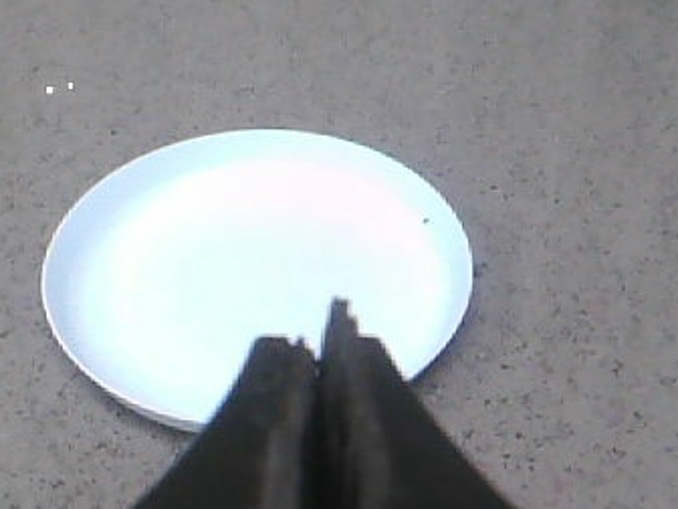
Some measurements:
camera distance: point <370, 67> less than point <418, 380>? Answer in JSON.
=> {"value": false}
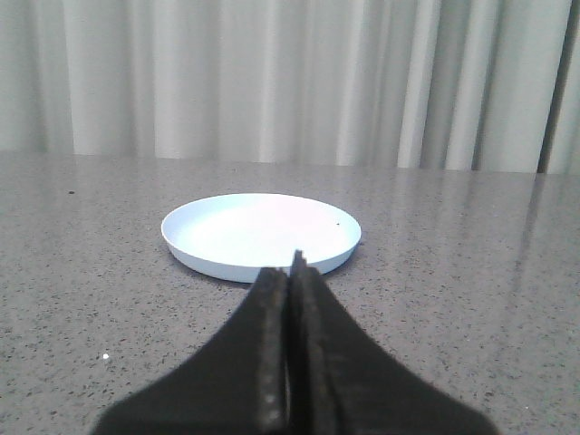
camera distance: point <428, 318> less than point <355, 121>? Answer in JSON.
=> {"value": true}
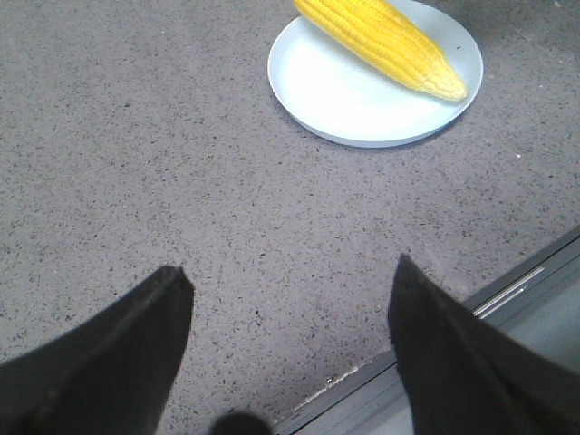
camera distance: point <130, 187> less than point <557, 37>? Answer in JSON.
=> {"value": true}
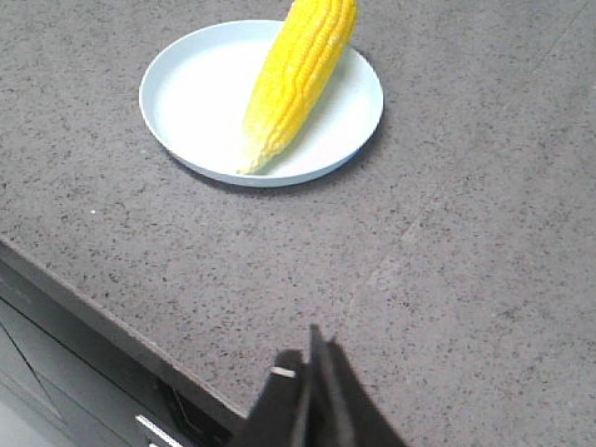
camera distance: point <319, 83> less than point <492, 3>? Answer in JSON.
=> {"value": true}
